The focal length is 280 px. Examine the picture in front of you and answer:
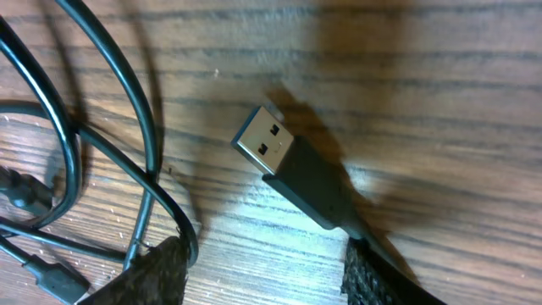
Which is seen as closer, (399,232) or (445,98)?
(445,98)

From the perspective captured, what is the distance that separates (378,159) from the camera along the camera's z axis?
76 millimetres

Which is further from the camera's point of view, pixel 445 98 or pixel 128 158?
pixel 128 158

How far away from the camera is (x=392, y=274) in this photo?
6.8cm

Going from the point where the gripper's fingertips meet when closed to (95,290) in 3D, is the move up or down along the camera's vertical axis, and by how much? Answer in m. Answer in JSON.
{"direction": "down", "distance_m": 0.045}

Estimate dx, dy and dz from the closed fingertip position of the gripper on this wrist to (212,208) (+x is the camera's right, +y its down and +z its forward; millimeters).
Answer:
(-20, -14, 5)

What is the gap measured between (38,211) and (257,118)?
10.6 cm

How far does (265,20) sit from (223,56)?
0.54 inches

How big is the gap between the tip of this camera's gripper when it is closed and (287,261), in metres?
0.016

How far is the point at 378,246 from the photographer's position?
91mm

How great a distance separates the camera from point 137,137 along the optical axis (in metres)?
0.089

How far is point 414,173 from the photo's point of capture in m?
0.076

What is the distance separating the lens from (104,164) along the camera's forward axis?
0.099 metres

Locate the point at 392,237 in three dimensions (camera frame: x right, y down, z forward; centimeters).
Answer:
(4.1, 2.8, 9.0)

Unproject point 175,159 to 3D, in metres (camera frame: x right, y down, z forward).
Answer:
(-0.031, 0.003, 0.091)

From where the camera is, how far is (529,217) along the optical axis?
76mm

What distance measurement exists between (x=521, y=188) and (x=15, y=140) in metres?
0.165

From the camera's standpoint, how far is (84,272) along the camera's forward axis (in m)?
0.147

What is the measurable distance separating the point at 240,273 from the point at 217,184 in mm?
48

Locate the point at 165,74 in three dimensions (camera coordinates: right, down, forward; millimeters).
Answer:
(-28, -21, 75)

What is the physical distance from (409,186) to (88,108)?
0.331ft

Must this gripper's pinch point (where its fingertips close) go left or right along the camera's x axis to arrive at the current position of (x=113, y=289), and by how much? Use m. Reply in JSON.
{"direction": "left", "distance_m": 0.033}

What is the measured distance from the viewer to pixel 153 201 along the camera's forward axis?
10.2 centimetres

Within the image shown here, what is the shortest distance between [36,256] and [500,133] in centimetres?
20.4

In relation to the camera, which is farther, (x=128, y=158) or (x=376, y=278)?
(x=128, y=158)
